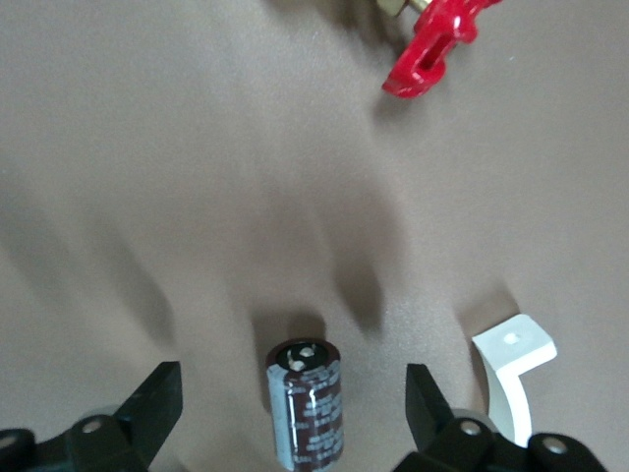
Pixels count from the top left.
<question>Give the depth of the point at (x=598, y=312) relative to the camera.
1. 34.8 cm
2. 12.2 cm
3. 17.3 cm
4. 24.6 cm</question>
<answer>3. 17.3 cm</answer>
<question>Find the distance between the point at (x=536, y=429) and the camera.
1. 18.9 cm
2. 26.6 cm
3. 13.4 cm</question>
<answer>1. 18.9 cm</answer>
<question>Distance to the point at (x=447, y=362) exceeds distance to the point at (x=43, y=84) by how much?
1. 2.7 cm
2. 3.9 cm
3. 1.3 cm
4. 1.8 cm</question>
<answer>2. 3.9 cm</answer>
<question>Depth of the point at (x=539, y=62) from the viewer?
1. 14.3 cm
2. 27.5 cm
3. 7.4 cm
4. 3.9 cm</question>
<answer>1. 14.3 cm</answer>
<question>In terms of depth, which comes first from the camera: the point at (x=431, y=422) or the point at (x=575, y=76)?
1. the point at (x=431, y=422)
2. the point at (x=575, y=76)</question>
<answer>1. the point at (x=431, y=422)</answer>
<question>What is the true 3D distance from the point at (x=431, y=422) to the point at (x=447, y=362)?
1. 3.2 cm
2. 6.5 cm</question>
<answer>2. 6.5 cm</answer>
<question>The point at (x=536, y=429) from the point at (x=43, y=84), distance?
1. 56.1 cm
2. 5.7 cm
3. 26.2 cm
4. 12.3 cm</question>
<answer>3. 26.2 cm</answer>
